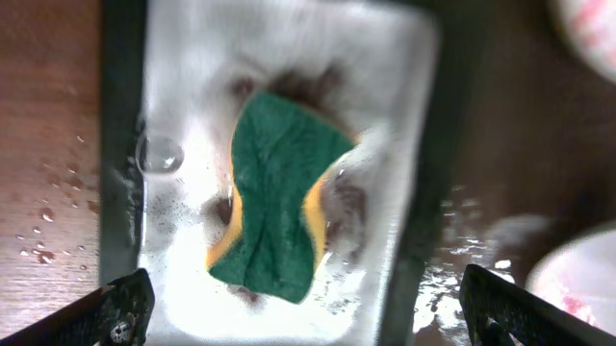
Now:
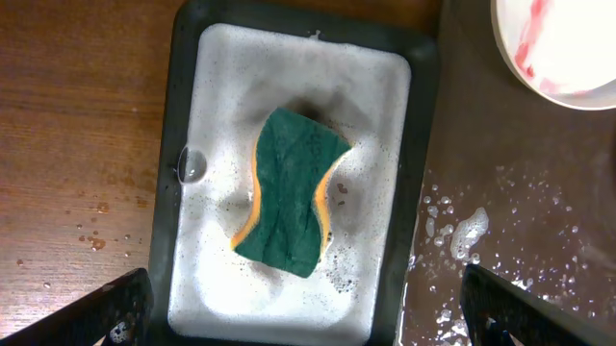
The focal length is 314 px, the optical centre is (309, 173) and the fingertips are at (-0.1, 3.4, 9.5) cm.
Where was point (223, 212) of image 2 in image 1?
[198, 221]
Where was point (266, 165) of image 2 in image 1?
[245, 168]
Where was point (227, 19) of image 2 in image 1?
out of view
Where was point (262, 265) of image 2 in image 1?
[244, 289]
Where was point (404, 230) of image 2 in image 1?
[420, 245]
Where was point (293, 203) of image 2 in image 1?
[278, 217]
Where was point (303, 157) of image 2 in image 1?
[291, 158]
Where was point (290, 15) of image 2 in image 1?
out of view
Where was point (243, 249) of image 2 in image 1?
[221, 271]
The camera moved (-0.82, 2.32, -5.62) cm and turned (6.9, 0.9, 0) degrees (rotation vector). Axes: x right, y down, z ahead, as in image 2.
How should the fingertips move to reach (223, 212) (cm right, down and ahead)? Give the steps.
Match in image 1: (198, 221)
Lens distortion: small
With the camera's turn undone = (198, 221) rotated by (-6.9, -0.9, 0) degrees = (189, 261)
Disparity in y = 261 - 212 = 49 px
Pixels from centre = 261 - 173 = 88 px
Depth = (focal length * move down - pixels from centre * move ahead) / disparity = (314 * 2.32 - 88 * (-5.62)) / 49 = (728.48 - (-494.56)) / 49 = 1223.04 / 49 = 25.0 cm
Right of the camera = (x - centre x) * depth / focal length = (223 - 309) * 25.0 / 314 = -6.8 cm
Down from the camera = (y - centre y) * depth / focal length = (212 - 173) * 25.0 / 314 = 3.1 cm
Offset = (right, down, depth) - fingertips = (-6.8, 3.1, 25.0) - (-0.1, 3.4, 9.5) = (-6.7, -0.3, 15.5) cm
Between the fingers? no
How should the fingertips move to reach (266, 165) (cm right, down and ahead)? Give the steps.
Match in image 1: (245, 168)
Lens distortion: small
With the camera's turn undone = (245, 168) rotated by (-6.9, -0.9, 0) degrees = (239, 206)
Disparity in y = 206 - 165 = 41 px
Pixels from centre = 206 - 173 = 33 px
Depth = (focal length * move down - pixels from centre * move ahead) / disparity = (314 * 2.32 - 33 * (-5.62)) / 41 = (728.48 - (-185.46)) / 41 = 913.94 / 41 = 22.3 cm
Right of the camera = (x - centre x) * depth / focal length = (266 - 309) * 22.3 / 314 = -3.1 cm
Down from the camera = (y - centre y) * depth / focal length = (165 - 173) * 22.3 / 314 = -0.6 cm
Offset = (right, down, depth) - fingertips = (-3.1, -0.6, 22.3) - (-0.1, 3.4, 9.5) = (-3.0, -4.0, 12.8) cm
Between the fingers? no
